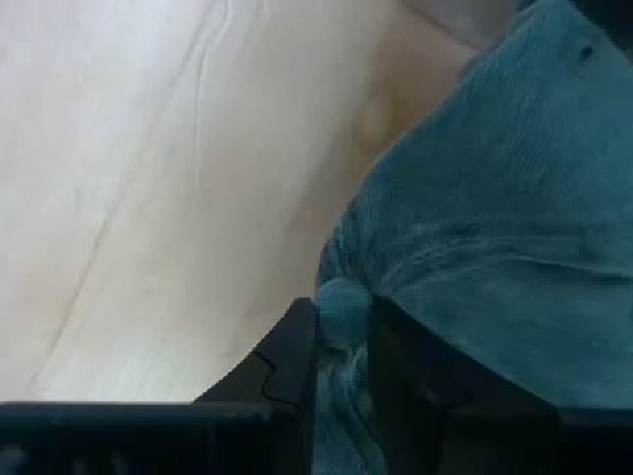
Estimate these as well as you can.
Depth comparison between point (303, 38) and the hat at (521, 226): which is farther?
Point (303, 38) is farther.
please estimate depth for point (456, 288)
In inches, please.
It's 4.3 inches away.
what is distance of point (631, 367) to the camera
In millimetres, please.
I'd estimate 110 millimetres.
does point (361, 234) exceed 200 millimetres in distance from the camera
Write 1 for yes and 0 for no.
0
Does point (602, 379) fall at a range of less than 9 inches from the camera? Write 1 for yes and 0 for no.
1
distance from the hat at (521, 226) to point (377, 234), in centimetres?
That's roughly 3.5 centimetres.
